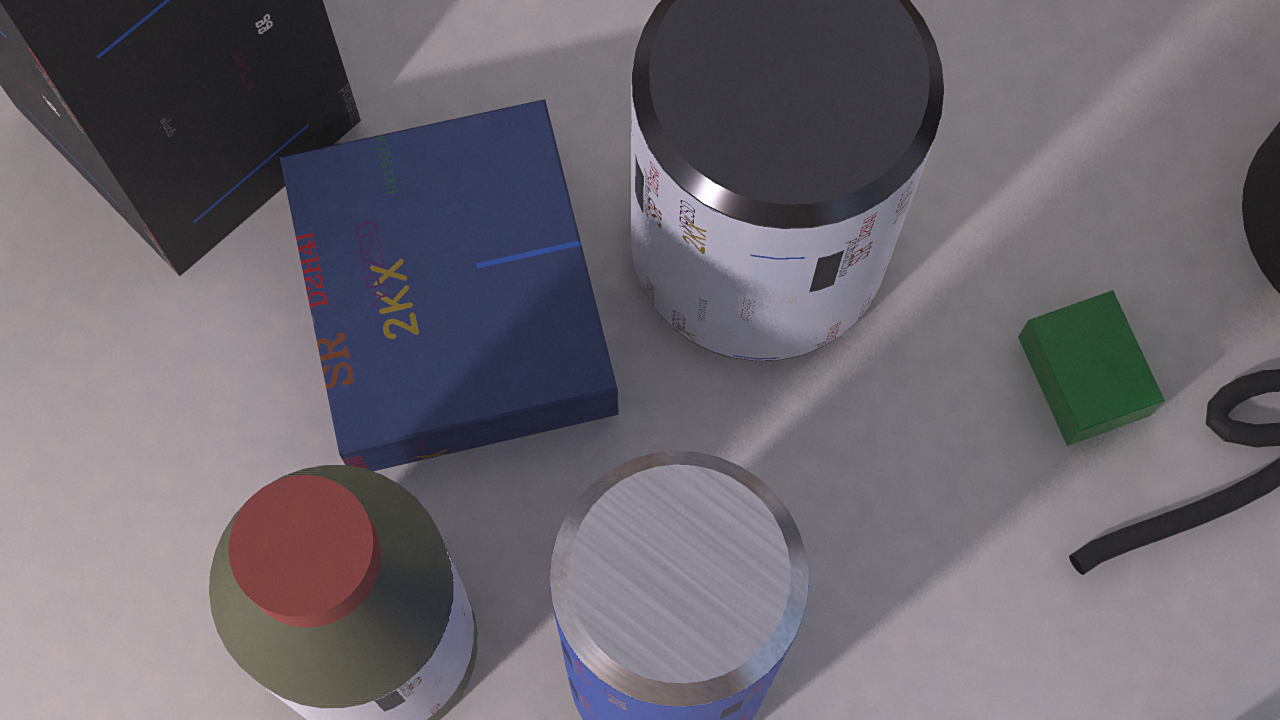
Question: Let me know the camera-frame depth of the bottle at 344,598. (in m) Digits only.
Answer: 0.389

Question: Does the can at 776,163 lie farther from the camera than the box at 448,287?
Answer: No.

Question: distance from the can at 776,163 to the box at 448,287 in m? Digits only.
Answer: 0.119

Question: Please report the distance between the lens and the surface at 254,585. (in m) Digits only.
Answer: 0.390

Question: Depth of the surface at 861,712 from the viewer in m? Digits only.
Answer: 0.508

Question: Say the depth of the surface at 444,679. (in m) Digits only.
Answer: 0.469

